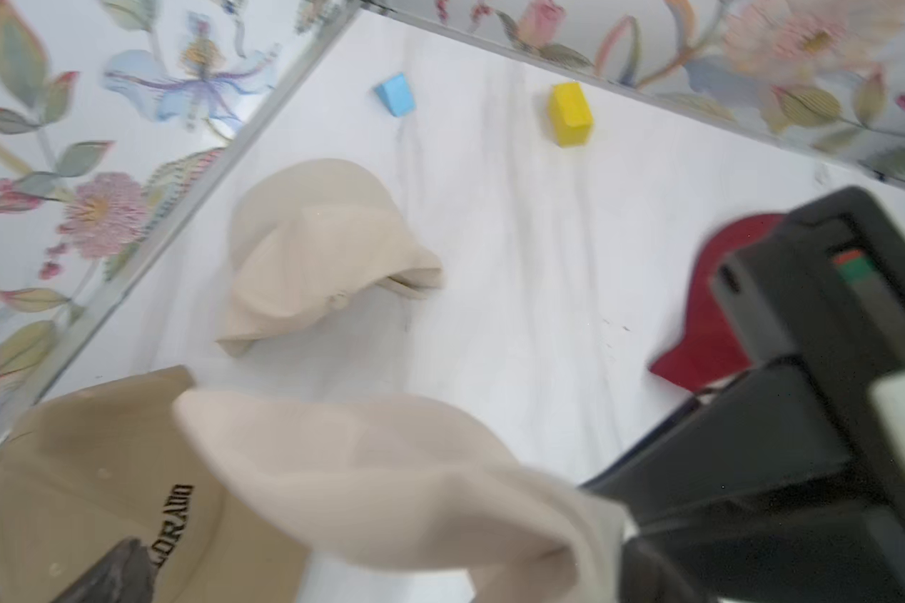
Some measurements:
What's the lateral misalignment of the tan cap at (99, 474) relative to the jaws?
left: 7.5 in
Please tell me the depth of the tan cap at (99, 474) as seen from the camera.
12.6 in
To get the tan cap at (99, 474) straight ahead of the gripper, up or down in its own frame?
down
